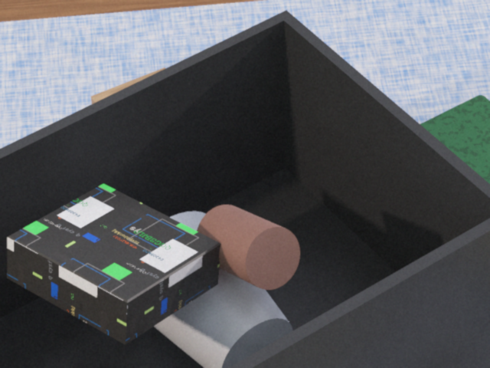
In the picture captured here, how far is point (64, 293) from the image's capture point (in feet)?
3.037

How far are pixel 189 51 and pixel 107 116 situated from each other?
0.715 feet

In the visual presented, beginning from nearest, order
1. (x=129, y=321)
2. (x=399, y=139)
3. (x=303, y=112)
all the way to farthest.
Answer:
(x=129, y=321) < (x=399, y=139) < (x=303, y=112)

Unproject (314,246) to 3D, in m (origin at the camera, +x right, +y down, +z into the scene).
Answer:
(0.041, 0.037, 1.073)

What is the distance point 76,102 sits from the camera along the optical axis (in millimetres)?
1171

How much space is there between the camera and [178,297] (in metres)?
0.934

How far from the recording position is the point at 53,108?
3.829ft

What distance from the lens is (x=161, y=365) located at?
1.013 meters

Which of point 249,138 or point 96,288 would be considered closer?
point 96,288

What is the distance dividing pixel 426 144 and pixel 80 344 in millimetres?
226

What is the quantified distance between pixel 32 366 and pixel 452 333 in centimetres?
23.4

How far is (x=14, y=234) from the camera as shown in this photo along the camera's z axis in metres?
0.939

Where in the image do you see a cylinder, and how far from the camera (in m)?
[252,246], 0.928 m

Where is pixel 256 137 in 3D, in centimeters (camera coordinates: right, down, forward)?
(0.7, -2.7, 108.5)

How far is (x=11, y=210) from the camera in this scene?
992mm

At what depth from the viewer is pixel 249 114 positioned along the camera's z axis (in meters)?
1.068

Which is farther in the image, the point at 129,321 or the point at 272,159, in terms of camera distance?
the point at 272,159

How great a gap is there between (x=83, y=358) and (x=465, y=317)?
0.215 meters
